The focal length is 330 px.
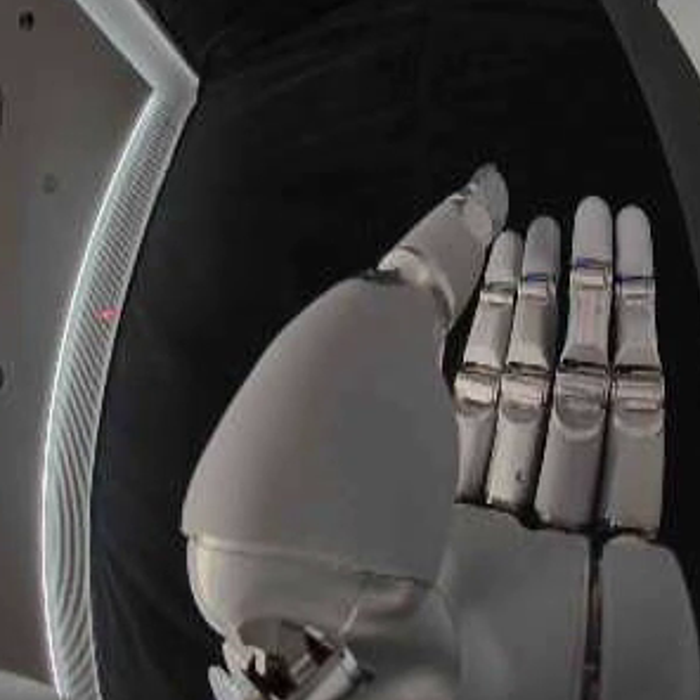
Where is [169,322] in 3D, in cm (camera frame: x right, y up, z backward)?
(-71.4, 7.2, -118.4)

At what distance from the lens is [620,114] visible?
0.473 m

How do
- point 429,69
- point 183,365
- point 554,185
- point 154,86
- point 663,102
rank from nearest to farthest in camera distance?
point 663,102, point 554,185, point 429,69, point 183,365, point 154,86

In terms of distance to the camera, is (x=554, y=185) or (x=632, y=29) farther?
(x=554, y=185)

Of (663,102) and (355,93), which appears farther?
(355,93)

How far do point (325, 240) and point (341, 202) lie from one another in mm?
95

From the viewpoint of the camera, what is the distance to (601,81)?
504 millimetres

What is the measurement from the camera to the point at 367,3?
98.9 centimetres

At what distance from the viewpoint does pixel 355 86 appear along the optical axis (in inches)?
35.77

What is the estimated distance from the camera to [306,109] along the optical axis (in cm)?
101.0

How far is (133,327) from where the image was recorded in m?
1.364

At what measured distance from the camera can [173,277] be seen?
4.043 feet

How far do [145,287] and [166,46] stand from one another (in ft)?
4.014

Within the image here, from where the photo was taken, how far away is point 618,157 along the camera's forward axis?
1.549ft

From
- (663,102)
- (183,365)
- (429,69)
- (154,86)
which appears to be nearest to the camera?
(663,102)

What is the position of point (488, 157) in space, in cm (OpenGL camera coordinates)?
(30.9, 35.8, -63.8)

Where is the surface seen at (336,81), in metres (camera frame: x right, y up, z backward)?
(-0.075, 0.730, -0.960)

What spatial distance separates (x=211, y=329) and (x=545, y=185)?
3.297 feet

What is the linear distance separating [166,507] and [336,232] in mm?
937

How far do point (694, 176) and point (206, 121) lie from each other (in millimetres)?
1854

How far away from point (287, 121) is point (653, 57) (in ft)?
3.608

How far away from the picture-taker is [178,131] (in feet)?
5.366

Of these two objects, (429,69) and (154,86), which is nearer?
(429,69)
